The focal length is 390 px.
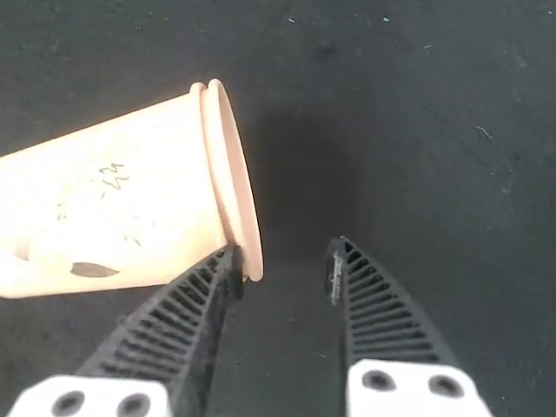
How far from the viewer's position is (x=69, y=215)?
0.434ft

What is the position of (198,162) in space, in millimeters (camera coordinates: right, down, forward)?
(-28, -15, 125)

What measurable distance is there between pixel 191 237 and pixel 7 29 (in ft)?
0.491

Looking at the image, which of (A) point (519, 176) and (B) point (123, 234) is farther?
(A) point (519, 176)

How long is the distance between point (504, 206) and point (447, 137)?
1.77 inches

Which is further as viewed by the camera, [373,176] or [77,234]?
[373,176]

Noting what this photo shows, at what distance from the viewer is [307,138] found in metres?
0.194

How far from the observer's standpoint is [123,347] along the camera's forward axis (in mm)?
86

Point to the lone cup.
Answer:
(114, 192)

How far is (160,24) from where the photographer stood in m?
0.193

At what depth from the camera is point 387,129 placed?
0.649 feet

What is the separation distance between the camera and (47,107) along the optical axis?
0.603ft

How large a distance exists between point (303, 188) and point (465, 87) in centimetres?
10.1

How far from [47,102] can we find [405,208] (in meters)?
0.179

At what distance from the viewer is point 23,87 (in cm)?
18.4

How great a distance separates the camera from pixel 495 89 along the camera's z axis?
0.676ft

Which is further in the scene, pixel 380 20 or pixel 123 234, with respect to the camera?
pixel 380 20

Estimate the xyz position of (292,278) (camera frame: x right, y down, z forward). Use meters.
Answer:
(0.003, 0.033, 0.186)
